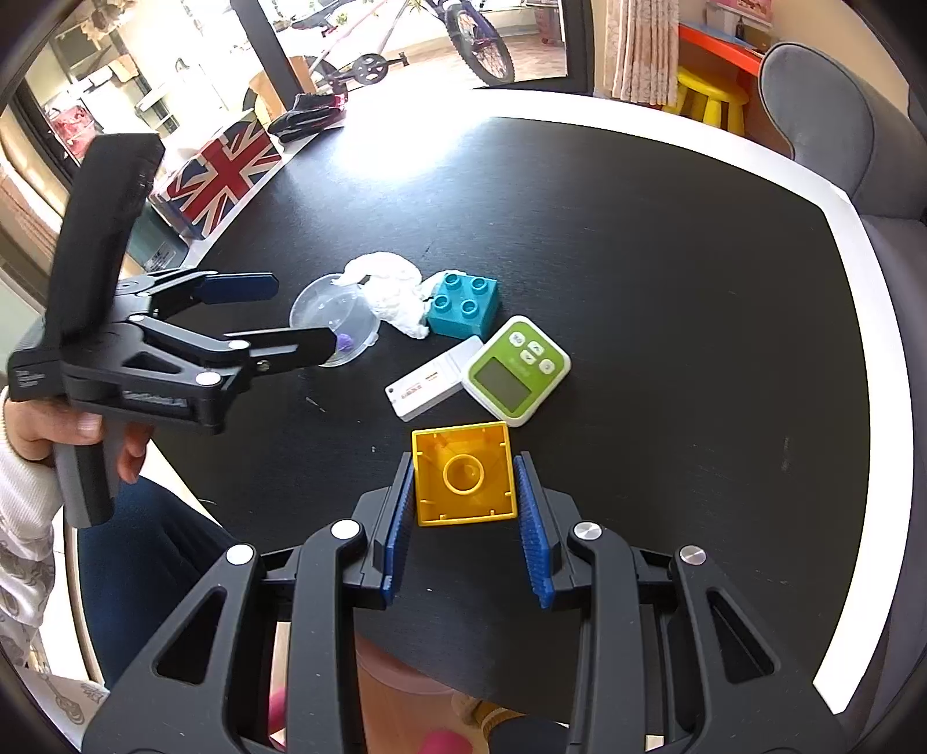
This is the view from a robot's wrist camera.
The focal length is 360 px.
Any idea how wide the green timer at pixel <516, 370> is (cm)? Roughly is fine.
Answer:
~5cm
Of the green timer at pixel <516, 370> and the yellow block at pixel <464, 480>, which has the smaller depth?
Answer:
the yellow block
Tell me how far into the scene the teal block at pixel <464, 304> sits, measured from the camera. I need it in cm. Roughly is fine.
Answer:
~18cm
